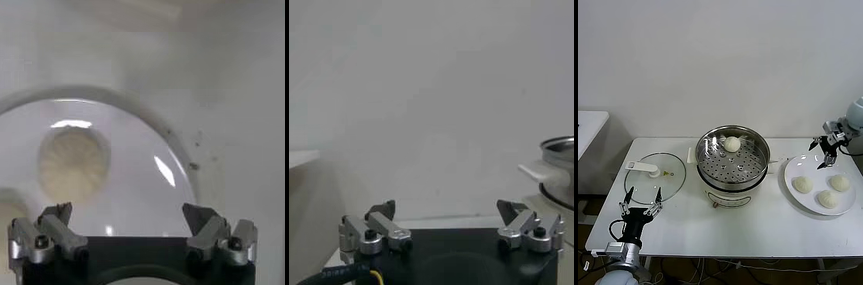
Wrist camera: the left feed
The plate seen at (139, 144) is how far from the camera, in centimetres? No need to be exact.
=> 36 cm.
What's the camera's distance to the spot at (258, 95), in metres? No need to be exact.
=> 0.42 m.
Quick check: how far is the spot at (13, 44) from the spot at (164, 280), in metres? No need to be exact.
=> 0.32 m.
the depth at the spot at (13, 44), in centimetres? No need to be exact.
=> 34 cm.
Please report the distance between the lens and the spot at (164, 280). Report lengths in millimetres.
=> 130 mm.
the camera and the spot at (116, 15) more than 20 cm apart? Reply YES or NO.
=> YES.
